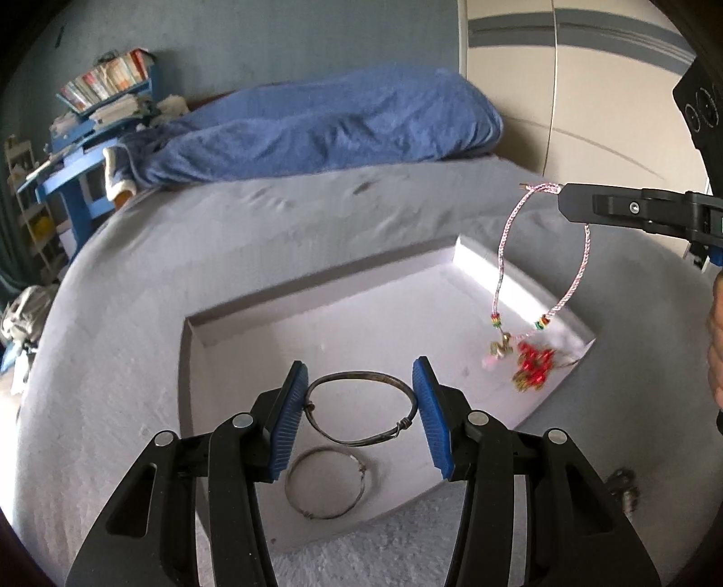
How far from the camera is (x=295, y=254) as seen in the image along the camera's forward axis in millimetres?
344

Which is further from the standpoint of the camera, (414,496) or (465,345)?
(465,345)

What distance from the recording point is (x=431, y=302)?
0.259 metres

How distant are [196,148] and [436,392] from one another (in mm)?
920

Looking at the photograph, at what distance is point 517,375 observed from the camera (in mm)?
187

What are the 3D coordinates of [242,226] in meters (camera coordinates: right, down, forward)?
(-0.198, -0.120, 0.424)

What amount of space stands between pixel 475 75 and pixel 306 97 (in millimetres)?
1351

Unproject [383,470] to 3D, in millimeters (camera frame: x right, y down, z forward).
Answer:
(13, 104, 144)

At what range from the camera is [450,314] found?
0.807ft

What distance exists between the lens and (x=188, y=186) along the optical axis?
684mm

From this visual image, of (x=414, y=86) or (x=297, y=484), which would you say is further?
(x=414, y=86)

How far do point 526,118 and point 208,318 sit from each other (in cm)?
174.4

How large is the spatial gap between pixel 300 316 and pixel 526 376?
19.9cm

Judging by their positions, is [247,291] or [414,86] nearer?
[247,291]

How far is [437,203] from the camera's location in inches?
18.95

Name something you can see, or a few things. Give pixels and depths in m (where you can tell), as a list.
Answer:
- silver bangle (290,486)
- dark metal bangle (357,374)
- rumpled blue blanket (326,127): 0.741 m
- pink cord bracelet (502,253)
- wardrobe (588,90)
- shallow white tray (316,282): 0.245 m

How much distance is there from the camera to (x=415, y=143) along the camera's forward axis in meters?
0.787

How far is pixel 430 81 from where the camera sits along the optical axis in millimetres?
775
